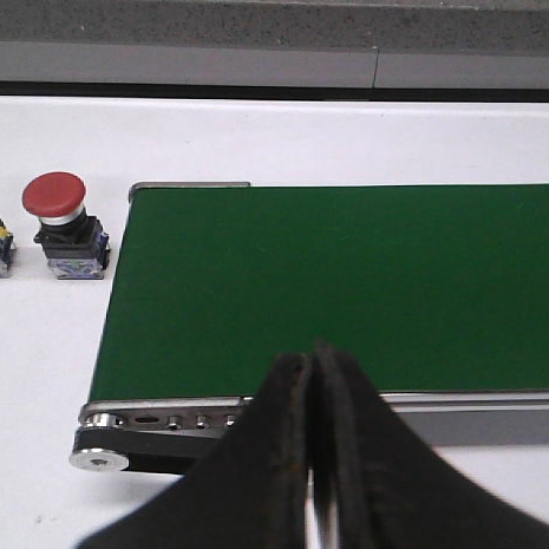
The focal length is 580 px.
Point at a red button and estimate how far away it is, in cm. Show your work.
Location: (54, 194)
Edges: (23, 194), (84, 194)
Size in the image = 84 − 23 = 61 px
True size ≈ 3.7 cm
Depth = focal length × true size / size in the image = 580 × 3.7 / 61 = 35.2 cm
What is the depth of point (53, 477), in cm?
32.9
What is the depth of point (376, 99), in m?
0.56
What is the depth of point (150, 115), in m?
0.53
